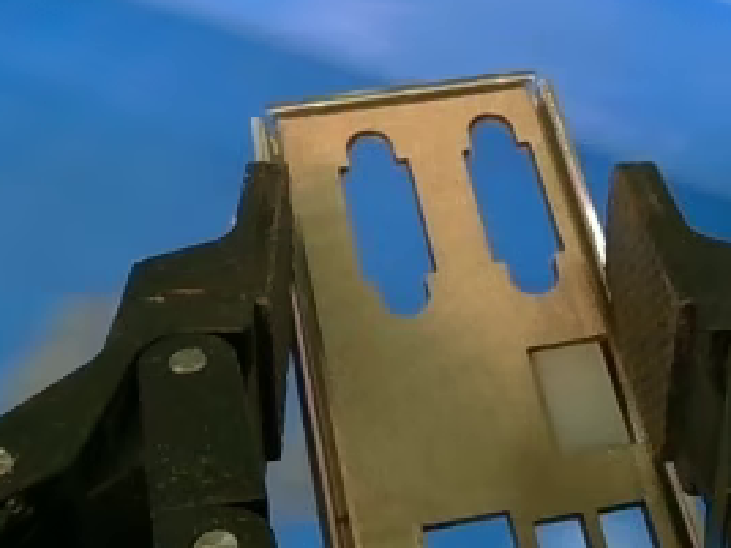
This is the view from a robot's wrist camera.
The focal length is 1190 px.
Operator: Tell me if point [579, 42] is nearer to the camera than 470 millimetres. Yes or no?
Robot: yes
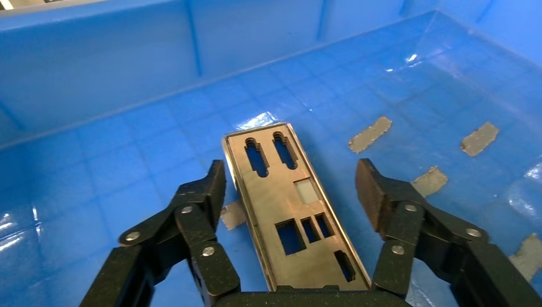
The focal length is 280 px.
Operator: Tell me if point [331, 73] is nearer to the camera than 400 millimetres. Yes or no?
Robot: yes
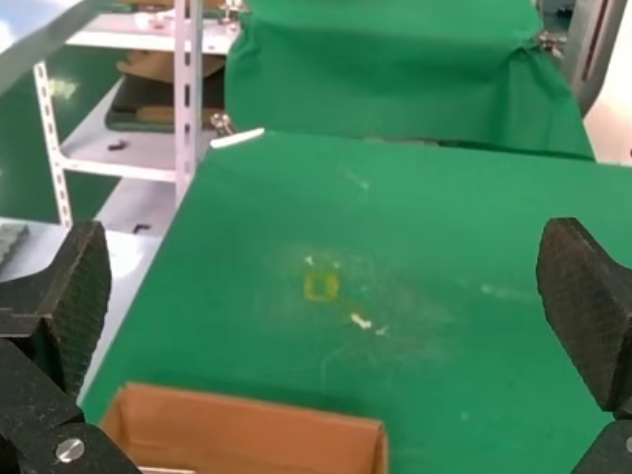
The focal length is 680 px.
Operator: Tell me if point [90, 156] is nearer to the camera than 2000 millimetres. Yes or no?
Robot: yes
